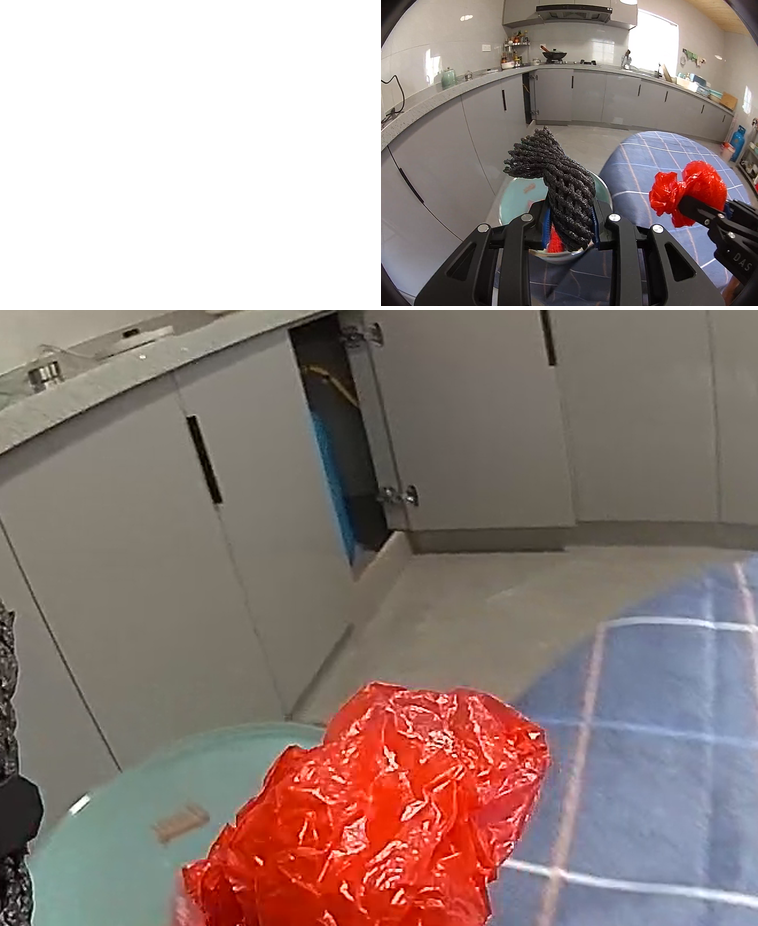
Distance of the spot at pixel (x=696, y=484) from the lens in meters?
1.63 m
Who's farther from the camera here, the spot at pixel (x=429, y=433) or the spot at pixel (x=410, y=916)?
the spot at pixel (x=429, y=433)
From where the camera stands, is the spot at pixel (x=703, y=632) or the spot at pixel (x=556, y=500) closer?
the spot at pixel (x=703, y=632)
